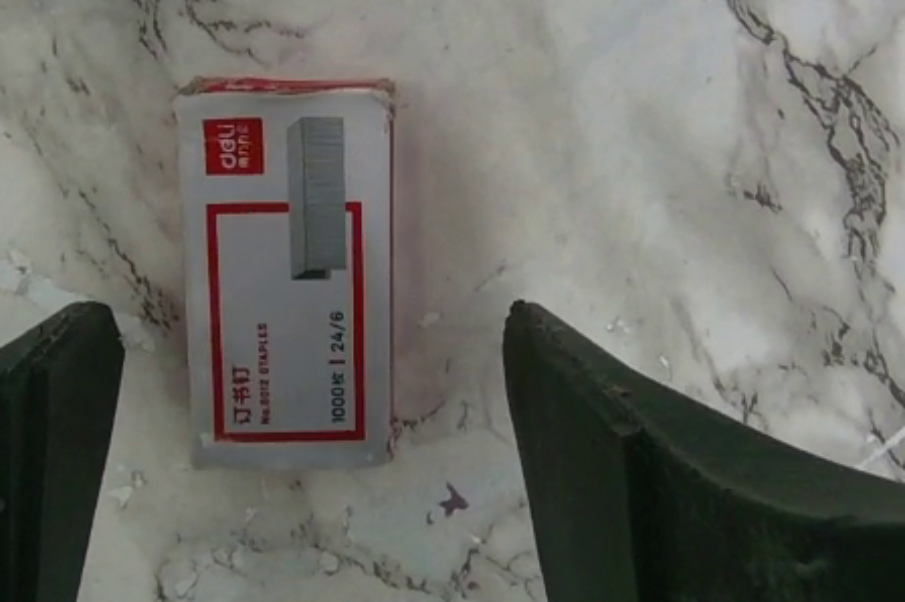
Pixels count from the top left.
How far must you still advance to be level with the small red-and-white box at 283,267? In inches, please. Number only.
0.4
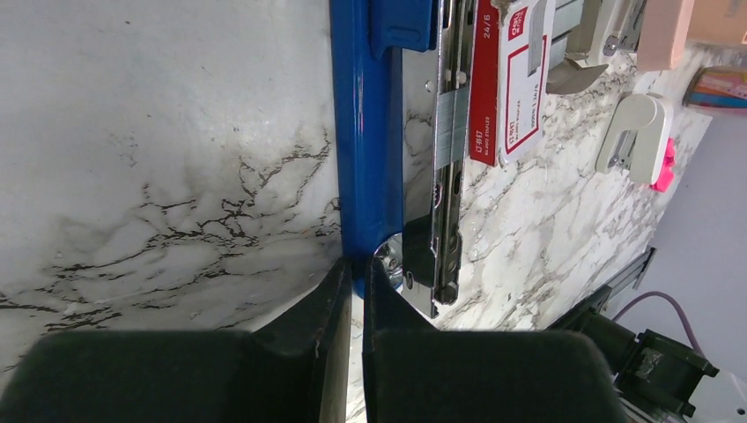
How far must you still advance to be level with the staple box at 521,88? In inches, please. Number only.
2.3
